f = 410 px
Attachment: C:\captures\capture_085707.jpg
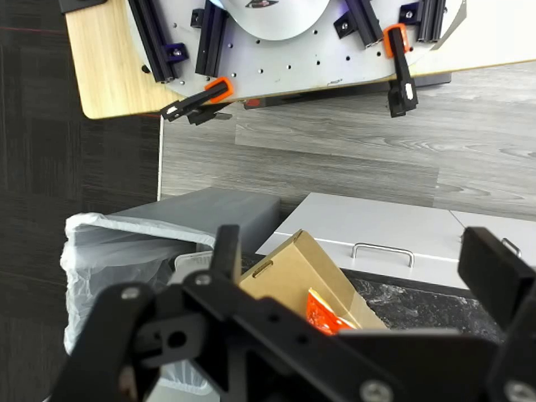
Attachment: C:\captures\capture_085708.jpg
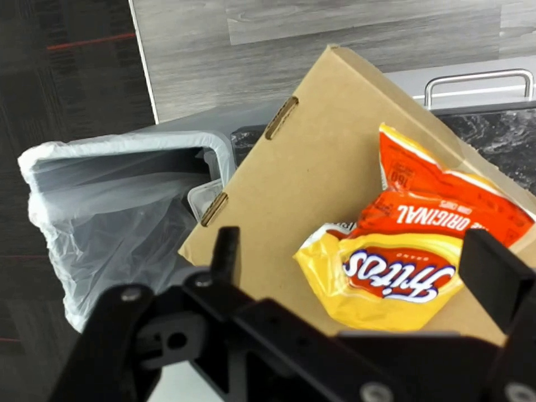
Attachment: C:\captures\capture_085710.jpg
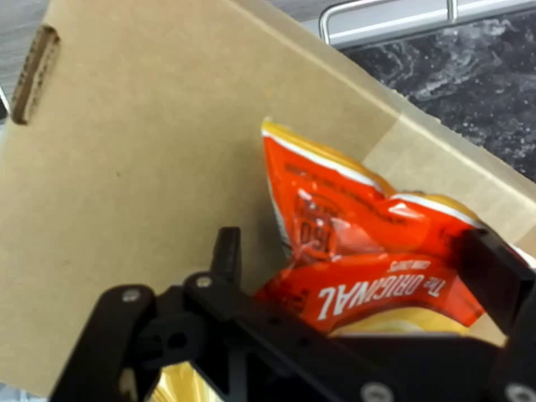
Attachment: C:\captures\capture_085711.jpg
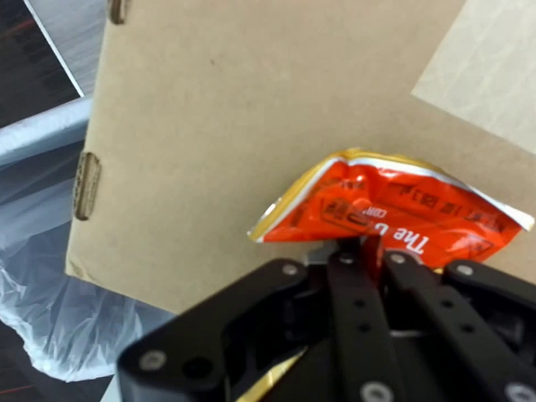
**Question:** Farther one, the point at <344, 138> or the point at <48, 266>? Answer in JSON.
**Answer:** {"result": "point at <48, 266>"}

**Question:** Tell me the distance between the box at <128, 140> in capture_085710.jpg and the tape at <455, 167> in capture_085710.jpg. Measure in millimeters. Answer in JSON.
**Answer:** {"result_mm": 122}

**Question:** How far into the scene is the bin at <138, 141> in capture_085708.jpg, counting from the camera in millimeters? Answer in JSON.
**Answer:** {"result_mm": 614}

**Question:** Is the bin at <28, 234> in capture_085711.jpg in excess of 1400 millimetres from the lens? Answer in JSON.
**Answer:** {"result": false}

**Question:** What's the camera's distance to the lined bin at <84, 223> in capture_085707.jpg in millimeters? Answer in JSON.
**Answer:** {"result_mm": 913}

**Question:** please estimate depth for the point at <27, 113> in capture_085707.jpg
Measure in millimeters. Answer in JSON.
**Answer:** {"result_mm": 1752}

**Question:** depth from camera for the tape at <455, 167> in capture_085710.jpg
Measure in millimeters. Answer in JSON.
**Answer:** {"result_mm": 152}

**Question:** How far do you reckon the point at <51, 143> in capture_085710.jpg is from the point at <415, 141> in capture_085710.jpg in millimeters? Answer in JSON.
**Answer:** {"result_mm": 133}

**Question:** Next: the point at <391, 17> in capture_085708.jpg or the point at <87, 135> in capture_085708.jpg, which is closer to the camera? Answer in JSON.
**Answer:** {"result": "point at <391, 17> in capture_085708.jpg"}

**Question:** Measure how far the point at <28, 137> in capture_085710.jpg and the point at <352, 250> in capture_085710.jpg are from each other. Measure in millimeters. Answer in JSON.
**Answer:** {"result_mm": 123}

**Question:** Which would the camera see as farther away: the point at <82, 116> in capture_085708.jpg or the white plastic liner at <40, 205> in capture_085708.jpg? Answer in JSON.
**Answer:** {"result": "point at <82, 116> in capture_085708.jpg"}

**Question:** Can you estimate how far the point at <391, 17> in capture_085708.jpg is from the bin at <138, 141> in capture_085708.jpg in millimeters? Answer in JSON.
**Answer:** {"result_mm": 831}

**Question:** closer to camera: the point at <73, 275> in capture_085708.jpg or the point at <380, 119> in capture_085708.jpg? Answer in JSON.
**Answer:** {"result": "point at <380, 119> in capture_085708.jpg"}

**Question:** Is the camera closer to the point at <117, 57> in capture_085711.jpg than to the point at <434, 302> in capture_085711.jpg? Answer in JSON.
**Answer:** {"result": false}

